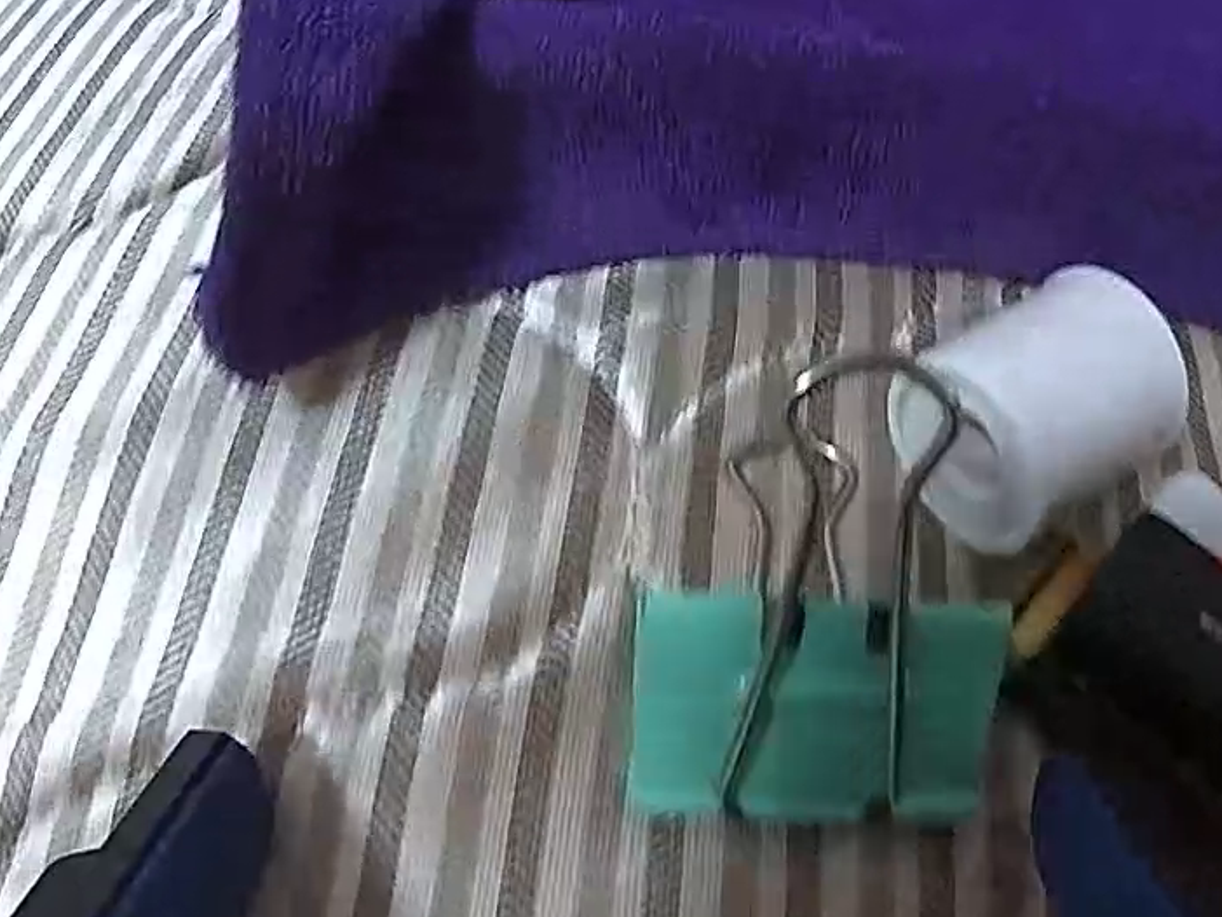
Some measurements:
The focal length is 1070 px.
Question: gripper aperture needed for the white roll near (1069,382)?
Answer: The real-world width of the white roll near (1069,382) is close to 2.6 centimetres.

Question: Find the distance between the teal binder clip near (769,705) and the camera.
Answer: Seen from the camera, the teal binder clip near (769,705) lies at a depth of 11.2 centimetres.

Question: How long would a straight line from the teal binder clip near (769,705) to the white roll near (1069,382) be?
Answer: The segment joining the teal binder clip near (769,705) and the white roll near (1069,382) has a length of 5.3 centimetres.

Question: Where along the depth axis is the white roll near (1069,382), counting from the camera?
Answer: The picture puts the white roll near (1069,382) at a depth of 12.3 centimetres.

